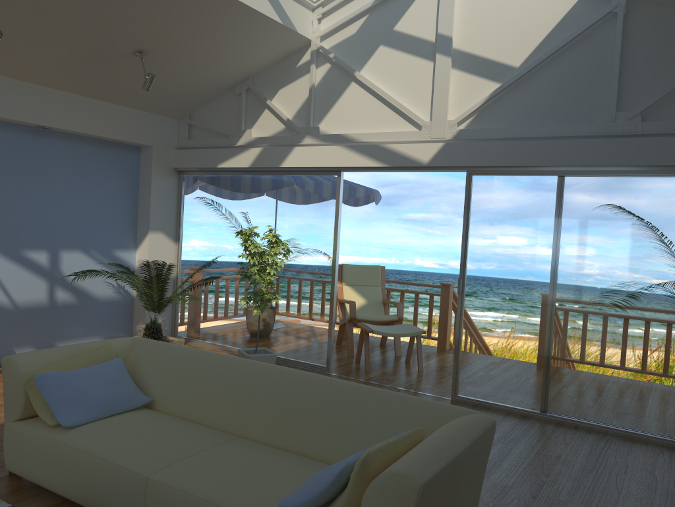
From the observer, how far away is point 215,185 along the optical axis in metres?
6.53

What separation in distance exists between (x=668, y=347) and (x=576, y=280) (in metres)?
0.78

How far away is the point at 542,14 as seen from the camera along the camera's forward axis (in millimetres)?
4663

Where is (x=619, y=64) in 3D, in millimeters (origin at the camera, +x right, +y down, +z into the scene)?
(2115, -1414, 4376)

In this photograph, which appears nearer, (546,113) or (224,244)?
(546,113)

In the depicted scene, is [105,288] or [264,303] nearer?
[264,303]

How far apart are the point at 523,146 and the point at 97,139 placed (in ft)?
13.9

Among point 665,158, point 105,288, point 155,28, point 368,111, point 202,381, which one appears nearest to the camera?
point 202,381

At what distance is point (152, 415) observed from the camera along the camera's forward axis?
3.17 meters

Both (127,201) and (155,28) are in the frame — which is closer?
(155,28)

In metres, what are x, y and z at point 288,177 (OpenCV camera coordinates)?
(-0.50, -0.78, 6.01)

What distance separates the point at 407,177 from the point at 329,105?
6.31 metres

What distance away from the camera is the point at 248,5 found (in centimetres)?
494

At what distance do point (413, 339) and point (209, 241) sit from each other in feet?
8.22

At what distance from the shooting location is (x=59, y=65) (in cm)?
508

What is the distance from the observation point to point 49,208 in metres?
5.68

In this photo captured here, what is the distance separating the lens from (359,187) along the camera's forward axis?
7.12 meters

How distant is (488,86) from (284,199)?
2.30 metres

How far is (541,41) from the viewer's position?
4.67 metres

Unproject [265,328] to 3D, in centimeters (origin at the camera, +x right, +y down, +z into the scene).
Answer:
(-76, 79, 618)

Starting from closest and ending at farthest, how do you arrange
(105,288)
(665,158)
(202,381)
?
(202,381)
(665,158)
(105,288)

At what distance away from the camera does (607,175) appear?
14.4ft

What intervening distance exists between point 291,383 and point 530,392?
2.52 metres
